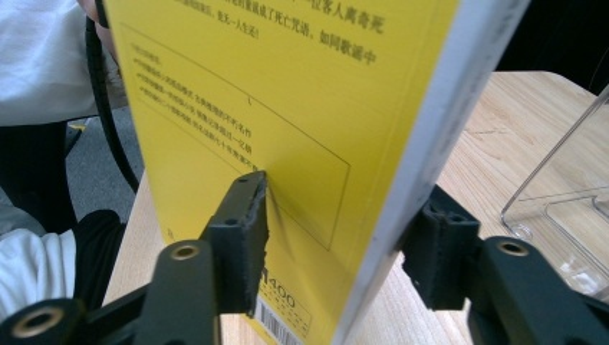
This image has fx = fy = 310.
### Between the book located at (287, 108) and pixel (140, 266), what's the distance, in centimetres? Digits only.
18.9

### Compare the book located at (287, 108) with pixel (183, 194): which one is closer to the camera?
book located at (287, 108)

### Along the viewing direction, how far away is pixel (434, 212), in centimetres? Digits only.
7.4

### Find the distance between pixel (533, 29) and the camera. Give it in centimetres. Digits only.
114.3

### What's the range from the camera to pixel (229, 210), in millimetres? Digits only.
74

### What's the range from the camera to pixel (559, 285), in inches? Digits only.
2.2

